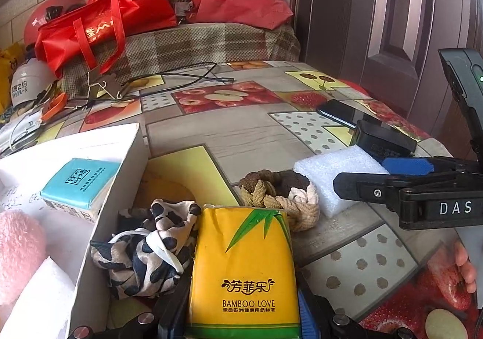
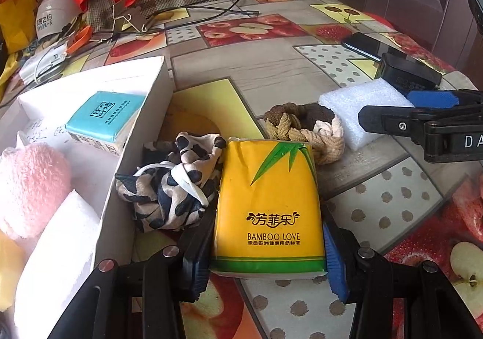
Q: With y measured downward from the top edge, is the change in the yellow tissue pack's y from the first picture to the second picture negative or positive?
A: Negative.
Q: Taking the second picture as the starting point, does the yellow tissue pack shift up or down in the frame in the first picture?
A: Down.
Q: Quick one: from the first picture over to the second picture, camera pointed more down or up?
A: Down.
